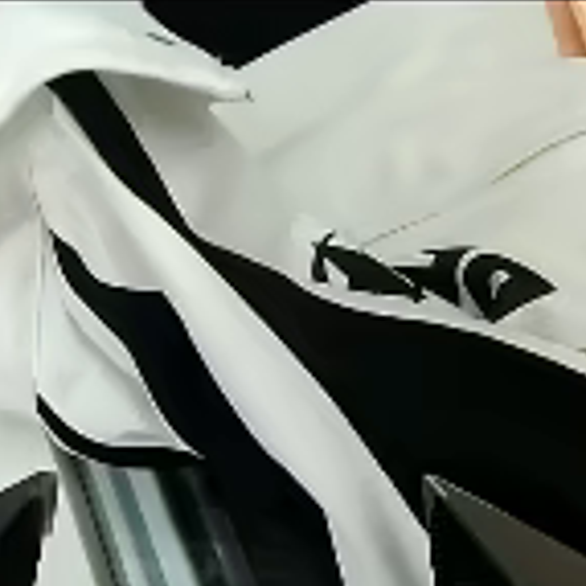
> Estimate the real-world distance between point (x=506, y=211) and point (x=63, y=366).
About 202 mm apart.
> distance from point (x=465, y=194) to point (x=2, y=280)?
Roughly 206 mm in a straight line.
> Can you tell how far point (x=63, y=366) is from the camera?
Roughly 403 mm from the viewpoint.
> distance from camera to point (x=293, y=100)?
Approximately 475 mm.
